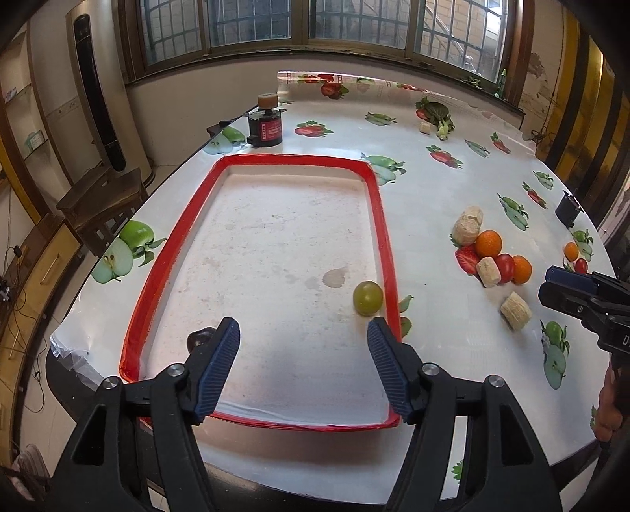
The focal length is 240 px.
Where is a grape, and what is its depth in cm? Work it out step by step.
Location: (368, 299)
Endpoints: (368, 281), (368, 317)
Size in the image = 317 - 281 = 36 px
True size ~ 2.9 cm
Depth = focal length * true size / size in the image = 240 * 2.9 / 36 = 19.3 cm
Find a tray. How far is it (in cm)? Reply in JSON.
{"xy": [378, 205], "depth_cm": 25.1}
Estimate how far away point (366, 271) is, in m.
0.226
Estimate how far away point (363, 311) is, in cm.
18.6
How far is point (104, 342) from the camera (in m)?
0.165
